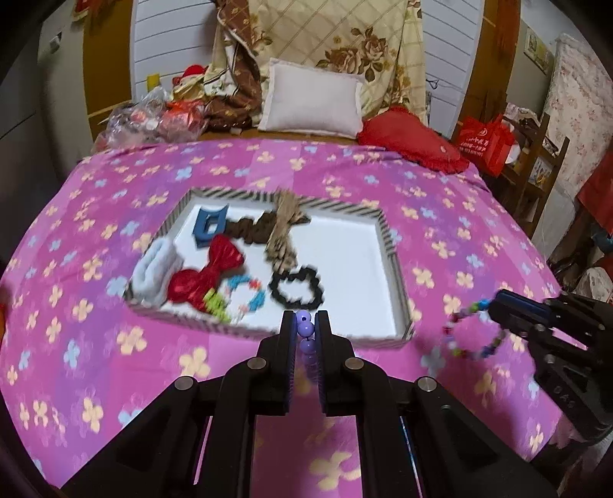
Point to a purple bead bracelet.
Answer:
[307, 337]

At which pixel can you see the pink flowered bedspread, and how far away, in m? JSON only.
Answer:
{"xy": [460, 215], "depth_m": 0.485}

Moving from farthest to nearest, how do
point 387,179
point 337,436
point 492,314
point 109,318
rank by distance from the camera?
point 387,179, point 109,318, point 337,436, point 492,314

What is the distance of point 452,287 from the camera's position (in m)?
0.325

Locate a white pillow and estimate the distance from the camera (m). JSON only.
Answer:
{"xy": [312, 102], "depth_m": 0.772}

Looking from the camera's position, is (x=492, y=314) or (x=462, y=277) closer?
(x=492, y=314)

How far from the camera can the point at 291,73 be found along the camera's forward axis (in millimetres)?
763

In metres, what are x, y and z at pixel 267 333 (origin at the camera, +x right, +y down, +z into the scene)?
(-0.038, 0.075, 0.221)

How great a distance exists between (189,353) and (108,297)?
0.523 feet

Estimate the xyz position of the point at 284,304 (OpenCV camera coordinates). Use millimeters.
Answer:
(-27, 55, 271)

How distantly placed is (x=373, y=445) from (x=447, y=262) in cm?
39.8

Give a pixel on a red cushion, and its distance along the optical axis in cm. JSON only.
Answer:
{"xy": [412, 140], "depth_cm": 68.7}

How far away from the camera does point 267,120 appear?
2.547 feet

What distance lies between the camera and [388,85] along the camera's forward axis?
789 millimetres

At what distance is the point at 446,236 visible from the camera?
413mm

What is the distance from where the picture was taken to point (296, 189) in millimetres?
445

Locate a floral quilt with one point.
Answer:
[345,46]

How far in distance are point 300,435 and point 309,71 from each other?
112.6 centimetres

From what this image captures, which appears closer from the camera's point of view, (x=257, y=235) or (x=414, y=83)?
(x=257, y=235)

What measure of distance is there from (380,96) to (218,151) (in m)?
0.770

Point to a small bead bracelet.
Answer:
(245,293)

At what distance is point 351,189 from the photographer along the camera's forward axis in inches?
18.87

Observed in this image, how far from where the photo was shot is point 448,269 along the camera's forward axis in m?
0.350
